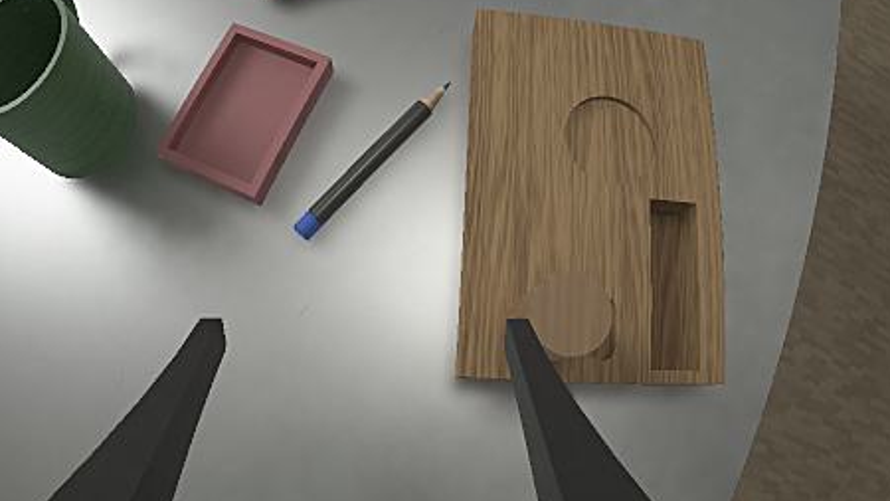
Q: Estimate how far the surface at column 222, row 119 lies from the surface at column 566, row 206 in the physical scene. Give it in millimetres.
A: 192
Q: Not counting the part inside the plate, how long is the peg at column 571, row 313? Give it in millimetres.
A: 67
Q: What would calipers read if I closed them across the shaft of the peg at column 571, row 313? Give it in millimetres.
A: 32
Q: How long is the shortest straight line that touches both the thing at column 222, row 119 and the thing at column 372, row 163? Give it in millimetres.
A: 23
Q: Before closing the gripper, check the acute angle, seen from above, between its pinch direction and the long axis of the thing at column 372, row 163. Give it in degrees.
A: 48
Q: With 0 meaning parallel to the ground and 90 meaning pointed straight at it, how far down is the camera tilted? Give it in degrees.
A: 77
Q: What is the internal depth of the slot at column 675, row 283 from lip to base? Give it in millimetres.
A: 26
